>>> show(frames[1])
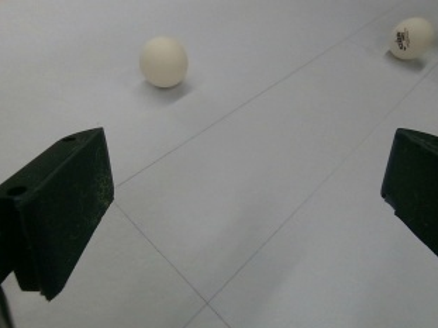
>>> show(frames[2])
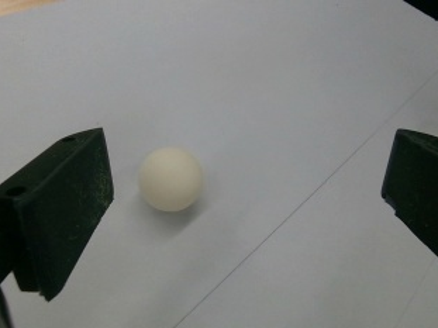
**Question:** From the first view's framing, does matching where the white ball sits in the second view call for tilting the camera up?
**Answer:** yes

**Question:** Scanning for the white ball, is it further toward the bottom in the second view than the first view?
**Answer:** yes

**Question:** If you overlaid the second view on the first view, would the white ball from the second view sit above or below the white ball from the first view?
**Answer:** below

